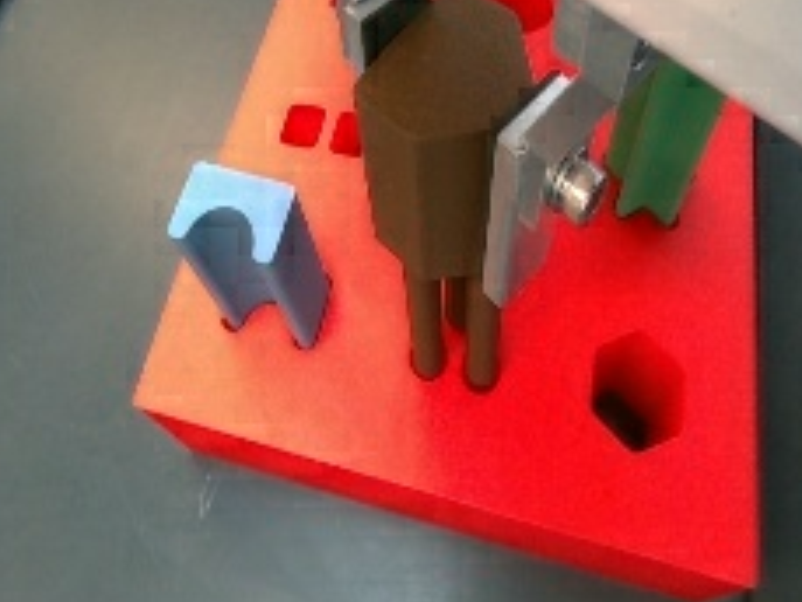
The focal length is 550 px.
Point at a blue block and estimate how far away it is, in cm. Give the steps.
Location: (260, 225)
Opposite edges: (171, 230), (323, 272)
Span in pixels = sqrt((323 - 171)^2 + (272 - 230)^2) = 158 px
True span: about 5.3 cm
Distance = focal length * true span / span in pixels = 550 * 5.3 / 158 = 18.4 cm
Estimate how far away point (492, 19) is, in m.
0.132
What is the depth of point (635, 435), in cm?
23.9
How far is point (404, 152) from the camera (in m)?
0.120
